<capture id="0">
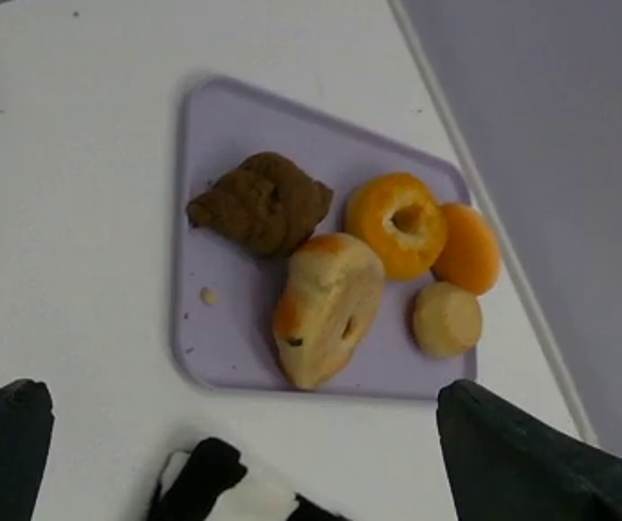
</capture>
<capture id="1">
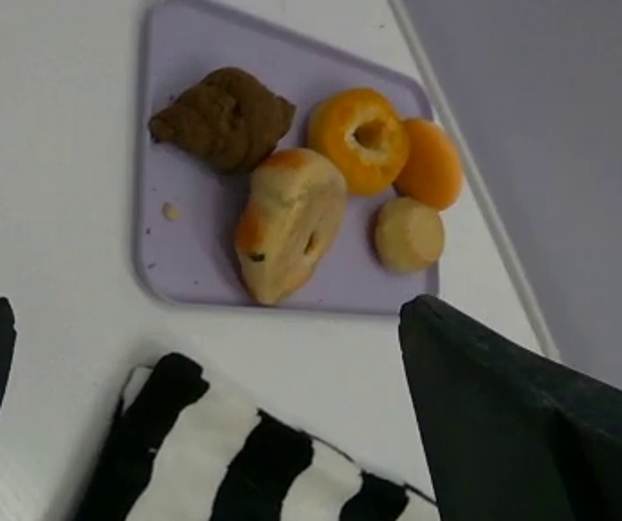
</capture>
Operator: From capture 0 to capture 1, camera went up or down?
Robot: down
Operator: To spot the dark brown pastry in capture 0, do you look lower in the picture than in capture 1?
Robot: yes
